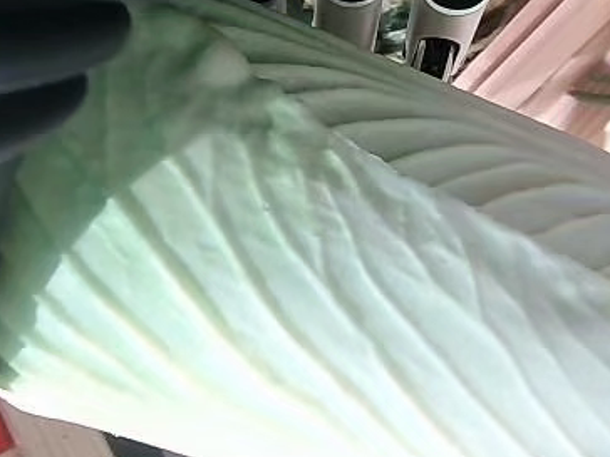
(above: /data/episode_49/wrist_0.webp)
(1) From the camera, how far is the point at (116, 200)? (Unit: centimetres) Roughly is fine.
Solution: 8
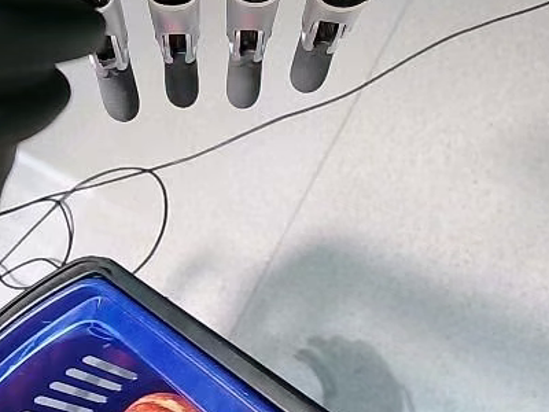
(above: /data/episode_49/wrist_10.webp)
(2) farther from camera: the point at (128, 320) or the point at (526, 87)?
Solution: point at (526, 87)
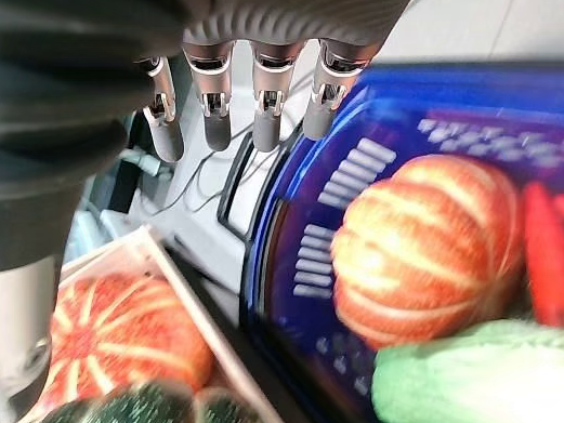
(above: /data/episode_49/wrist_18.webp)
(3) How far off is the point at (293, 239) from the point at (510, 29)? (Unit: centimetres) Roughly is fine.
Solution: 52
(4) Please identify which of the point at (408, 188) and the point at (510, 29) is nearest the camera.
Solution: point at (408, 188)
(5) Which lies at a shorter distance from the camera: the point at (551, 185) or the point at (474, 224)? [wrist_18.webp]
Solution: point at (474, 224)
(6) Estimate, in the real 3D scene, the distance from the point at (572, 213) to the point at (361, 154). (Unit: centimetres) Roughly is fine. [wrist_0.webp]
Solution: 4
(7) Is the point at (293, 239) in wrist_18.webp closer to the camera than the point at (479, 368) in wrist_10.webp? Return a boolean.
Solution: True
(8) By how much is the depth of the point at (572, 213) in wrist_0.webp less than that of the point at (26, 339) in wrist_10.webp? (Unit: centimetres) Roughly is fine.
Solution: 23
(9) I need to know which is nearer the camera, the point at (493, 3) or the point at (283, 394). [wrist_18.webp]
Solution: point at (283, 394)
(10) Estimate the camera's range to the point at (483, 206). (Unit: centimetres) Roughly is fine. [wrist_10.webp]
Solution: 62
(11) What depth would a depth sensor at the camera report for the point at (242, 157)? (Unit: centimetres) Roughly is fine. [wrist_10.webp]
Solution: 79
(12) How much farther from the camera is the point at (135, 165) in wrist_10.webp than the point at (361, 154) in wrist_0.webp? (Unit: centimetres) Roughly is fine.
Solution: 82
